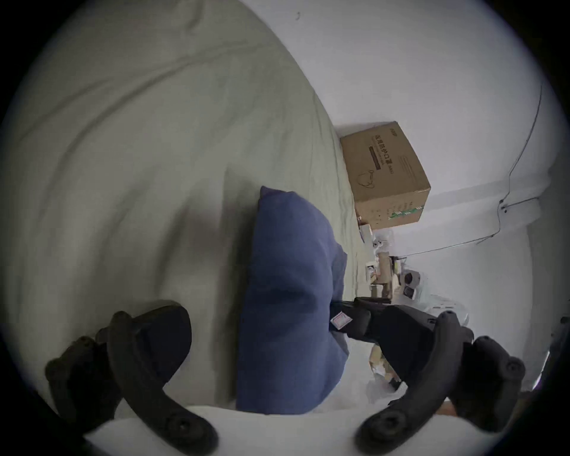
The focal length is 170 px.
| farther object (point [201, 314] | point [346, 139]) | point [346, 139] |
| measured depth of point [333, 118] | 0.99 m |
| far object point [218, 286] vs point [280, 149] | point [280, 149] |
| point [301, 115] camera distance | 0.36 m |
